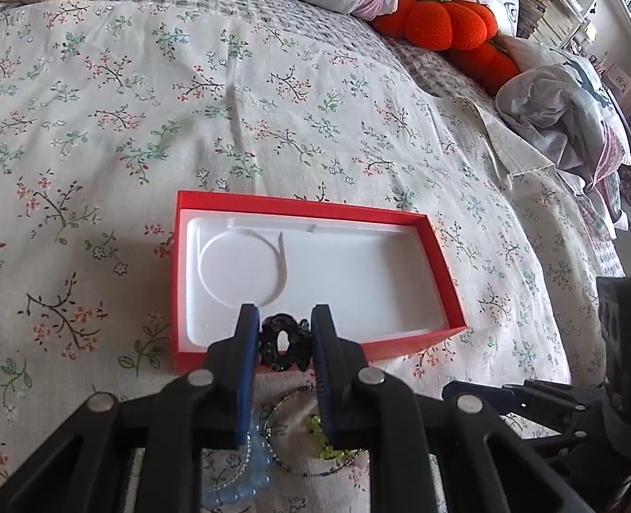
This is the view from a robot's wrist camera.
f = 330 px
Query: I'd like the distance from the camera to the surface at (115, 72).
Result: From where the picture was taken, the surface at (115, 72) is about 27.3 cm away.
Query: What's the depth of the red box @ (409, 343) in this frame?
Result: The distance between the lens and the red box @ (409, 343) is 19.1 cm.
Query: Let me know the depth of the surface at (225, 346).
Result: The range from the camera to the surface at (225, 346) is 9.4 cm.
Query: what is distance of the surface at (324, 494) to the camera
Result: The surface at (324, 494) appears at a camera distance of 16.2 cm.
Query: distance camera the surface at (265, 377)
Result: From where the picture was taken, the surface at (265, 377) is about 19.2 cm away.
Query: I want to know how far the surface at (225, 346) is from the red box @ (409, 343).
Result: The estimated distance from the red box @ (409, 343) to the surface at (225, 346) is 13.2 cm.
